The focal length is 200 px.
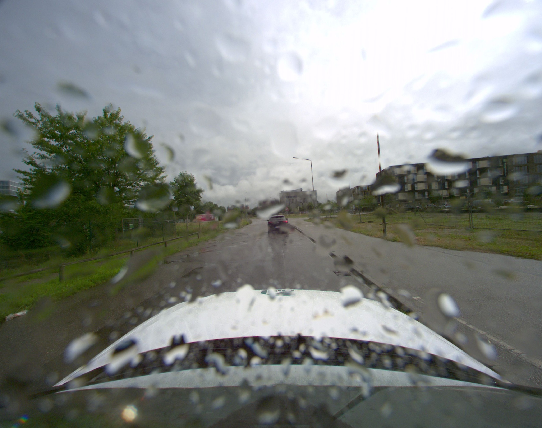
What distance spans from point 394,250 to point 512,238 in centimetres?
440

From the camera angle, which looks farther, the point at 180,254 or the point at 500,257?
the point at 180,254

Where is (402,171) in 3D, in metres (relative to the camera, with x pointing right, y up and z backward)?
(45.64, 14.54, -72.48)

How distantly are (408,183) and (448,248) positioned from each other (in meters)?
78.8

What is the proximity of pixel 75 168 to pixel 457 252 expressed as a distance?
18.8m

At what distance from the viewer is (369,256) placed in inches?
256

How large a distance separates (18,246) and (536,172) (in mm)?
116536

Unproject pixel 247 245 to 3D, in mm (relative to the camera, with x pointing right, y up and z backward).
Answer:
(-1481, -1742, -10854)

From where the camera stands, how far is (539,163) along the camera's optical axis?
65.4 m

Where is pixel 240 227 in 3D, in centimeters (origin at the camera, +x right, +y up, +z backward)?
(-519, -215, -3095)

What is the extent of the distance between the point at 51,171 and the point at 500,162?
105m

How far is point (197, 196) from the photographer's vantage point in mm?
23868

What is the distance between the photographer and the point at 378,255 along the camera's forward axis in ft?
21.2

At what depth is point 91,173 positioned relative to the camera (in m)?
11.9

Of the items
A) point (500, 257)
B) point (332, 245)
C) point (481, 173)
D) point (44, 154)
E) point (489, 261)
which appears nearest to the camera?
point (489, 261)

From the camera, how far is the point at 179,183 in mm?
22390

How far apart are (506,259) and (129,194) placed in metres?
19.5

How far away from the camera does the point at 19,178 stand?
423 inches

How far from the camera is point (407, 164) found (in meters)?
72.3

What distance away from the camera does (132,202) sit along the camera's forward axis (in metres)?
15.7

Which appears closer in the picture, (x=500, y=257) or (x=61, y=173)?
(x=500, y=257)

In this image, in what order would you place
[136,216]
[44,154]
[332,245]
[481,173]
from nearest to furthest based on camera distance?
[332,245] < [44,154] < [136,216] < [481,173]

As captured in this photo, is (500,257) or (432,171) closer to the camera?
(500,257)
